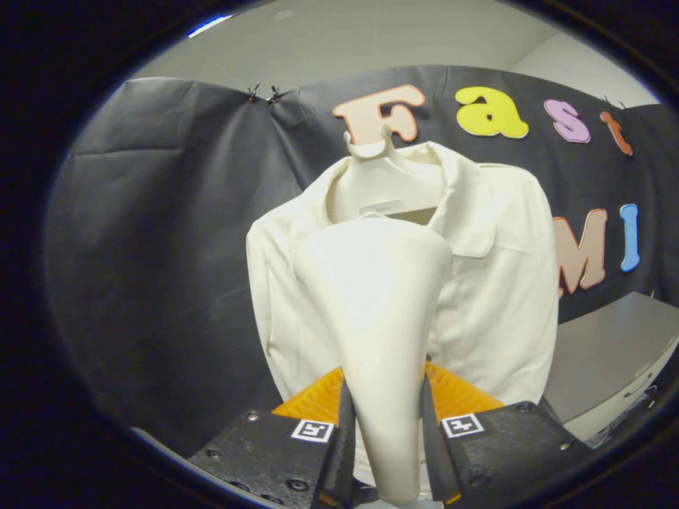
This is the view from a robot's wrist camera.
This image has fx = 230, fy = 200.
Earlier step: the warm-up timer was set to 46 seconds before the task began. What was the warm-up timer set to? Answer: The warm-up timer was set to 46 seconds.
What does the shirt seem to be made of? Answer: It seems to be made of woven fabric.
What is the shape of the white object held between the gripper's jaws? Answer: It is wide and rounded at the top and tapers to a narrow handle at the bottom.
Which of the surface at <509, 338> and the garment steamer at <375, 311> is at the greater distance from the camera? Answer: the surface at <509, 338>
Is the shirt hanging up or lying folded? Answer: The shirt is hanging up on a hanger.
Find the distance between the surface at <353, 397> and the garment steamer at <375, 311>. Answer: 5.6 centimetres
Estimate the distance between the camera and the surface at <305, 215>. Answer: 26.6 centimetres
